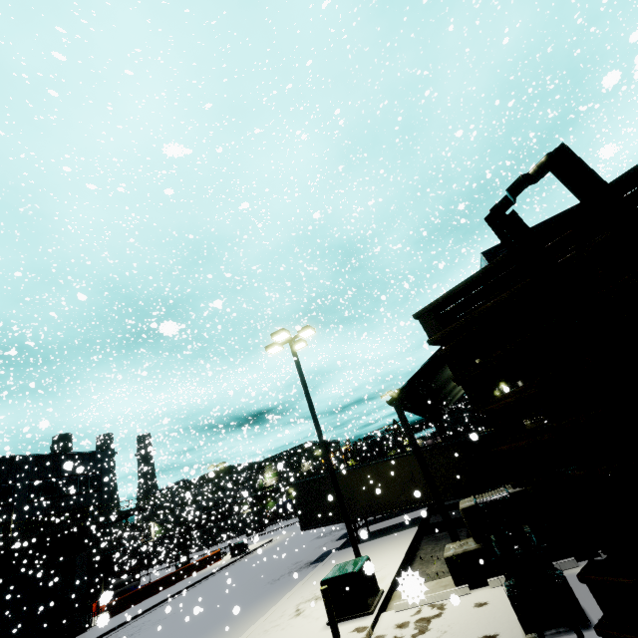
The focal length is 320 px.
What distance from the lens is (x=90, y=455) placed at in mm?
36094

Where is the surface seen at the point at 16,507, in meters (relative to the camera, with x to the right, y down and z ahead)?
(-26.99, 16.85, 28.45)

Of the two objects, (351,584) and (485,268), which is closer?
(485,268)

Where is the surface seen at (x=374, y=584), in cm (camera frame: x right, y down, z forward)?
(175, 841, 1010)

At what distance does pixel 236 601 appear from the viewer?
667 inches

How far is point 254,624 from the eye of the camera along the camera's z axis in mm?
11570

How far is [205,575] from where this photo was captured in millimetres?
27938

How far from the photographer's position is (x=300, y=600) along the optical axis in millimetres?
12438

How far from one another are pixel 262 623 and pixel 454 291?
1500cm

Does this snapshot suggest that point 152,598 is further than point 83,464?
No

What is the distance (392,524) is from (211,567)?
22.6 meters

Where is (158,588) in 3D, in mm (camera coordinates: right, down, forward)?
(-14257, 23880, 28250)

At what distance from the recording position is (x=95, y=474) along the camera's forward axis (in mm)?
35656

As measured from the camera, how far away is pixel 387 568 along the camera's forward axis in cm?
1240

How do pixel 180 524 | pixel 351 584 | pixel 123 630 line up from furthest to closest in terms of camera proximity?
pixel 180 524
pixel 123 630
pixel 351 584

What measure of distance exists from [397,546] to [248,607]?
7.61m

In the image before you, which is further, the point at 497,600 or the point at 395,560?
the point at 395,560

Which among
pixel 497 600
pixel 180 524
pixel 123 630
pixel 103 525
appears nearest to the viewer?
pixel 497 600

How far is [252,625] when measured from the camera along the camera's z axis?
11.6 meters

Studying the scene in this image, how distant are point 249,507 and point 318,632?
7340cm

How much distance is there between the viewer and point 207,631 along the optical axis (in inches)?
545

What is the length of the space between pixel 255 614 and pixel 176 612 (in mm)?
9870

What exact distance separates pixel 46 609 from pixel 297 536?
67.0ft
